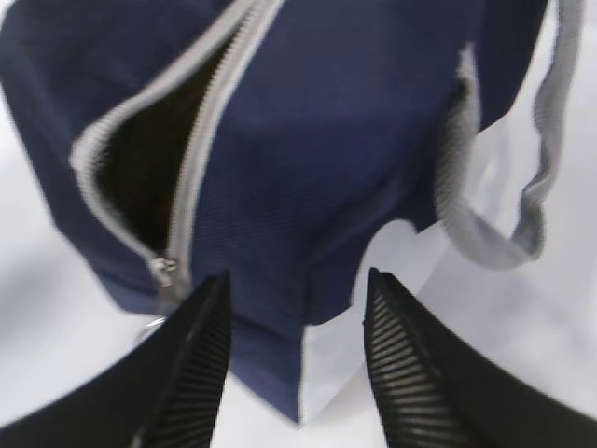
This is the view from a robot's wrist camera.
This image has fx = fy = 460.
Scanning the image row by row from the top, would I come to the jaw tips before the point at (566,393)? yes
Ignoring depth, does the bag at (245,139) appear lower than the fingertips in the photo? no
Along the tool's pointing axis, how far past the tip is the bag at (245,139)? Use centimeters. around 1.8cm
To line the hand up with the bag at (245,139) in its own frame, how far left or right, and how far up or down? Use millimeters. left by 13mm and up by 39mm
